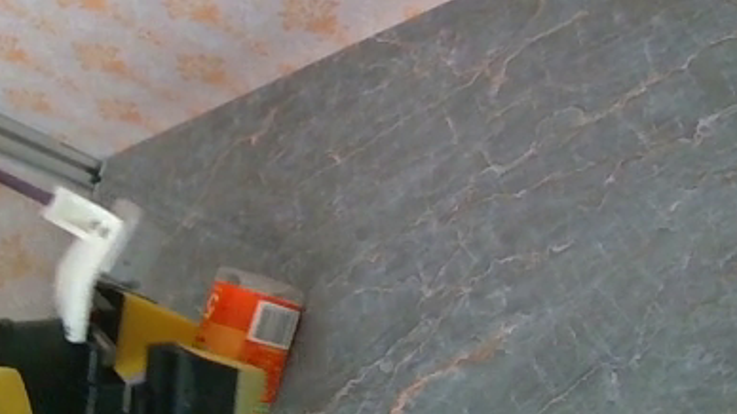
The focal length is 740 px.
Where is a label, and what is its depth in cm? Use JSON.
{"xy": [247, 327], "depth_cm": 45.9}
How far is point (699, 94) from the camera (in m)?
0.365
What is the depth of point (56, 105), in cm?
75.7
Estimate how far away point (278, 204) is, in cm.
55.8
